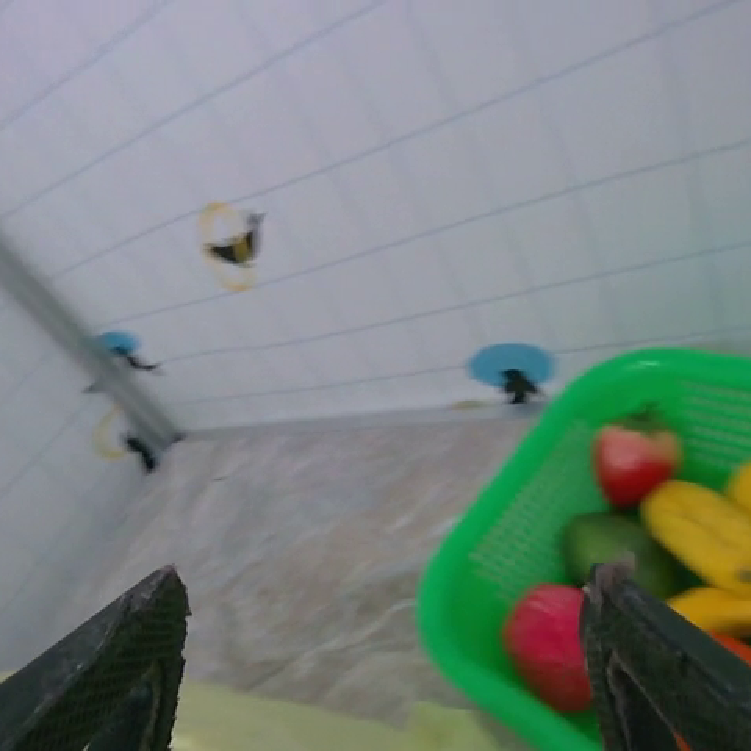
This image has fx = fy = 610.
(1) If the basket @ 490,548 must end up exactly halfway across the photo, which way does it travel, right or left?
Solution: left
(2) If you guide a person facing the camera toward the basket @ 490,548 by clock directions, with 12 straight ahead, is it closer to 3 o'clock or 9 o'clock?
Solution: 9 o'clock
(3) If this image were projected onto a see-through screen, is the strawberry @ 634,459 on the right or left for viewers on the projector's side?
Solution: right
